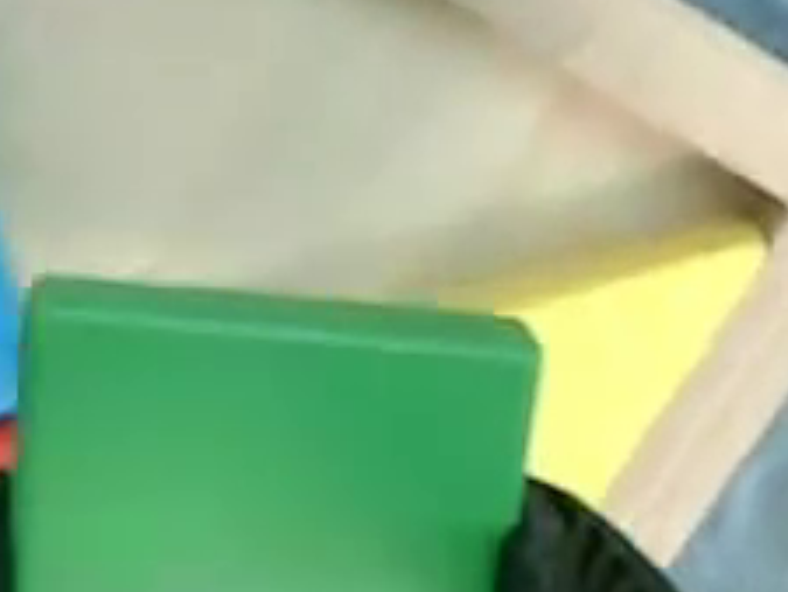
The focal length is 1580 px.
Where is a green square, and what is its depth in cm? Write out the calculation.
Location: (271, 485)
Edge pixels: (16, 519), (494, 560)
Size in pixels = √((494 − 16)² + (560 − 519)²) = 480 px
True size ≈ 3.4 cm
Distance = focal length × true size ÷ size in pixels = 1580 × 3.4 ÷ 480 = 11.2 cm
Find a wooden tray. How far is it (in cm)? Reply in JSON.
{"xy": [250, 36], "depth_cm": 14.5}
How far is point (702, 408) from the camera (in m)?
0.149
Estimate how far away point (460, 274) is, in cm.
15.0
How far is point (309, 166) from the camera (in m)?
0.148
